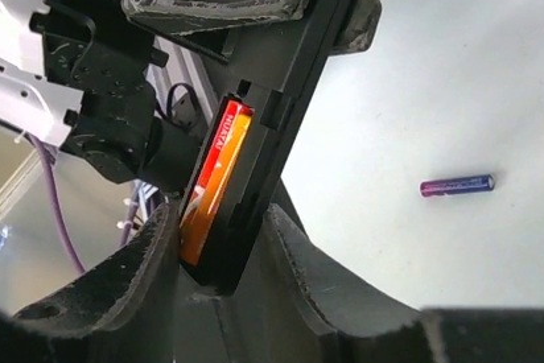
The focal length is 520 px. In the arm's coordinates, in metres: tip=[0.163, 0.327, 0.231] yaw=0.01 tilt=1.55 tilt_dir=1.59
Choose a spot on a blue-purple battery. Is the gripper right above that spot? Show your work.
Blue-purple battery: at (485, 182)
Spot straight below the gripper: (220, 212)
Error right in the picture: about 0.027 m
Error up in the picture: about 0.097 m
Picture right, in the arm's axes = (cos(yaw), sin(yaw)) = (cos(0.01), sin(0.01)) = (1.000, 0.010)
Picture up, in the arm's axes = (-sin(yaw), cos(yaw)) = (-0.010, 1.000)
Move = error right * picture right + error up * picture up = 0.027 * (1.000, 0.010) + 0.097 * (-0.010, 1.000) = (0.026, 0.097) m
New position = tip + move = (0.163, 0.327) + (0.026, 0.097) = (0.189, 0.424) m
Distance to move = sqrt(0.026^2 + 0.097^2) = 0.100 m
Lined up (within 0.02 m)? 0.100 >= 0.02, so no
